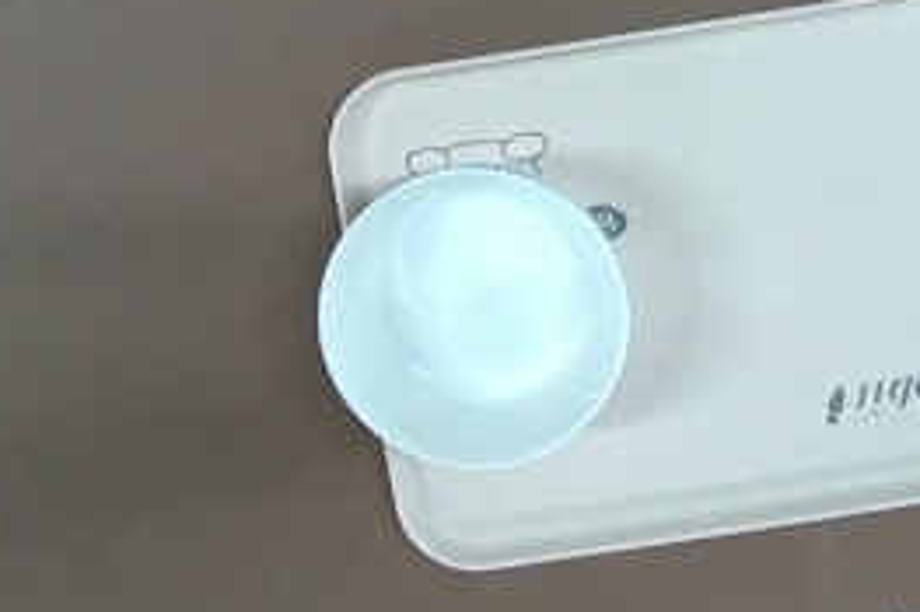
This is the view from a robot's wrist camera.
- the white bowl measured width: 0.120 m
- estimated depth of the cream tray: 0.572 m
